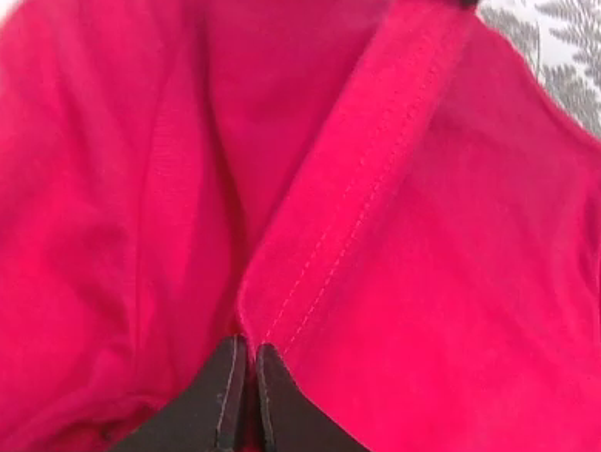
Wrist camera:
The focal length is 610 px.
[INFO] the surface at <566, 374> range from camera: 11 in
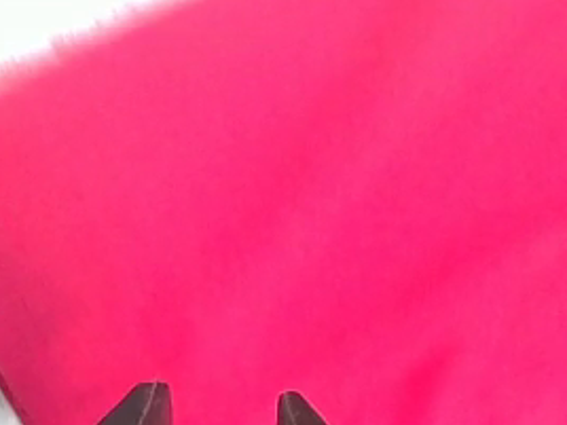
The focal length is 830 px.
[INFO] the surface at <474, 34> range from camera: 9 in
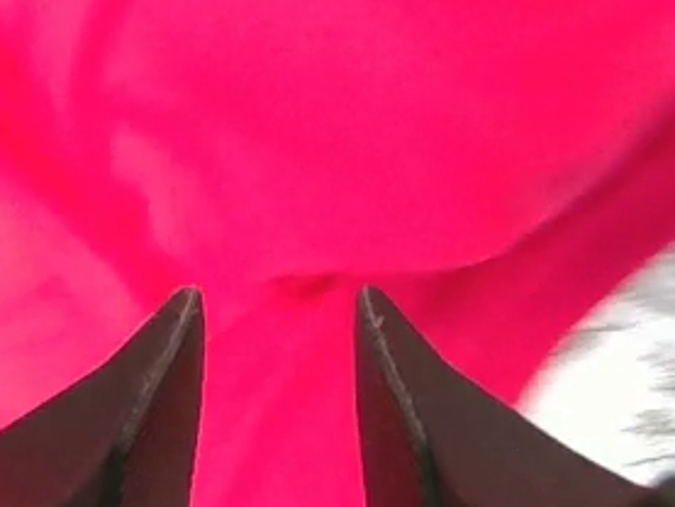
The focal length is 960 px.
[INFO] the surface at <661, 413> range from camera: 10 in
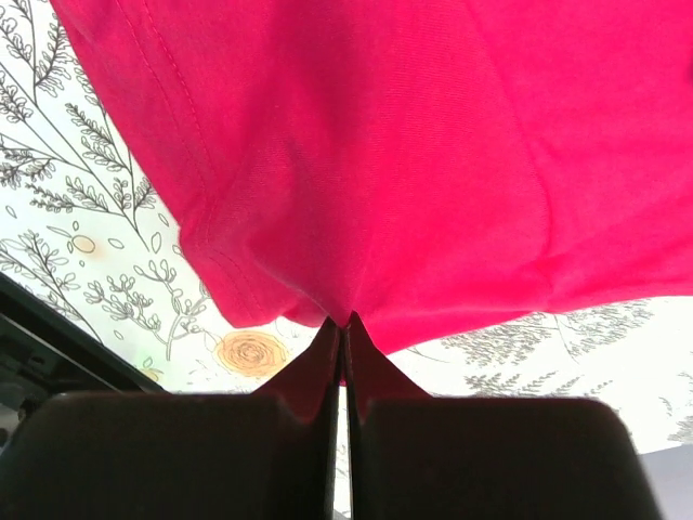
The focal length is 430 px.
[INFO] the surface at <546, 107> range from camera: 6 in
